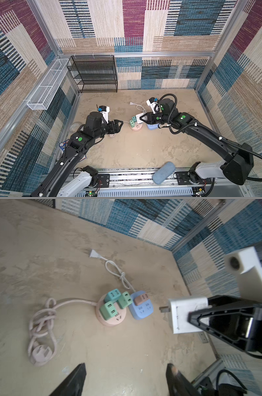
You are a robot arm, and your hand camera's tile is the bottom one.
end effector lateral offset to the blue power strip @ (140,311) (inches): 2.4 to the right
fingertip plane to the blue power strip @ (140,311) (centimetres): 28.3
